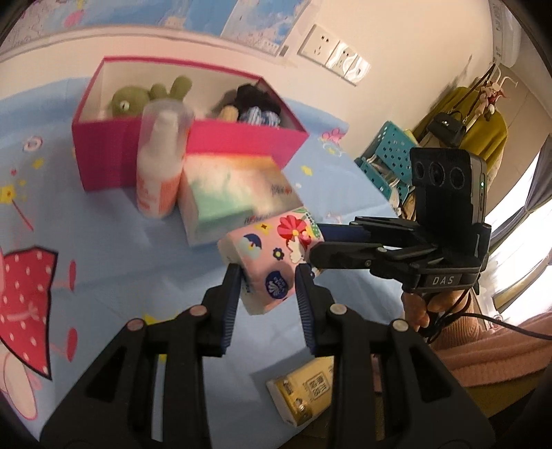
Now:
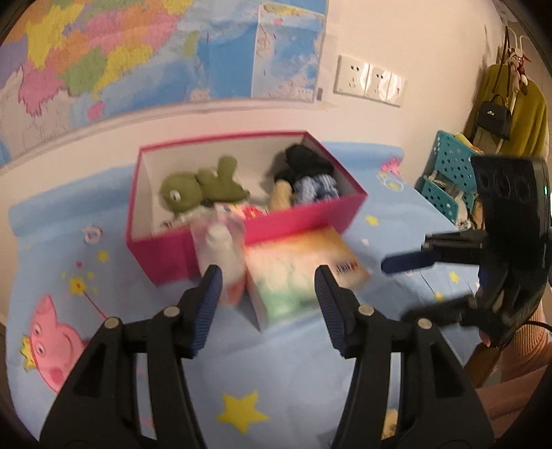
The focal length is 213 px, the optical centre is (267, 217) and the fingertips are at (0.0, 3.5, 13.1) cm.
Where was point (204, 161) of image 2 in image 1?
[160, 80]
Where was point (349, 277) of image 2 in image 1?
[282, 197]
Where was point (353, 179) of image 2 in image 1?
[297, 120]
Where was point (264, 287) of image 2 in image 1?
[199, 188]
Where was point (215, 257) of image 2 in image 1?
[158, 142]
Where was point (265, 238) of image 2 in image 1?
[206, 150]
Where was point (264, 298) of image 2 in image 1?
[197, 199]
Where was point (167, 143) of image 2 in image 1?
[130, 57]
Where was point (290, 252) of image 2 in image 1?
[228, 164]
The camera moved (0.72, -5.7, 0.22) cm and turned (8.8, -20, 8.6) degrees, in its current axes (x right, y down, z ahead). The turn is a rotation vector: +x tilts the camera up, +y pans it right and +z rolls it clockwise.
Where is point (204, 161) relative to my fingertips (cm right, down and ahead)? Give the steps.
Match in image 1: (160, 80)
Lens distortion: too large to triangulate
Estimated depth ~ 32.6 cm
Right of the camera ~ -10.3 cm
Down from the camera ~ -9.1 cm
From the fingertips = (right, down, depth) - fingertips = (-10.3, -9.1, 32.6) - (0.0, 3.5, 13.1) = (-10.3, -12.6, 19.5) cm
Would closing now pinch that exact spot? no
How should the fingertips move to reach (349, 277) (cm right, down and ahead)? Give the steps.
Match in image 1: (282, 197)
Lens distortion: too large to triangulate
Estimated depth ~ 20.7 cm
Right of the camera ~ 8.7 cm
Down from the camera ~ 6.3 cm
From the fingertips = (right, down, depth) - fingertips = (8.7, 6.3, 20.7) - (0.0, 3.5, 13.1) = (8.7, 2.8, 7.6) cm
Would closing now pinch that exact spot? no
